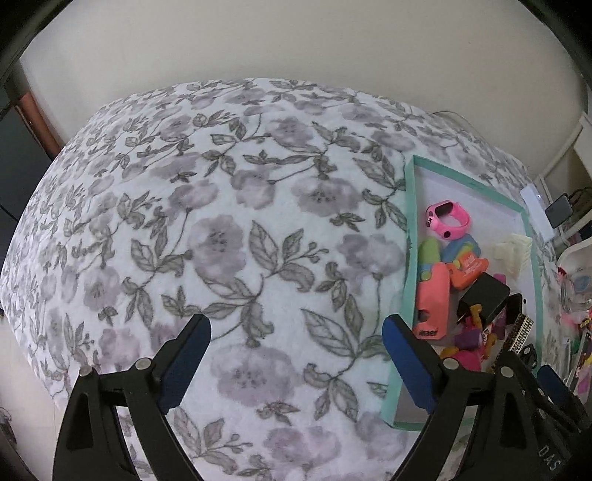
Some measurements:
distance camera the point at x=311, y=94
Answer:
About 34 cm
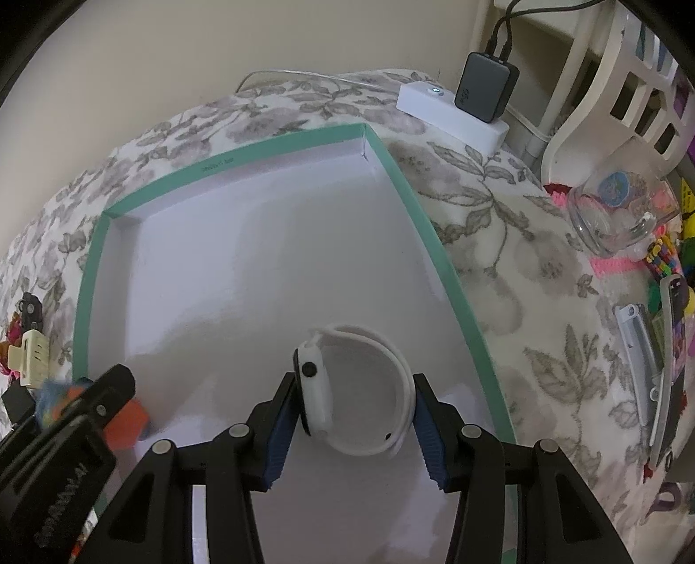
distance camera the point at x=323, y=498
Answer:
About 10 cm
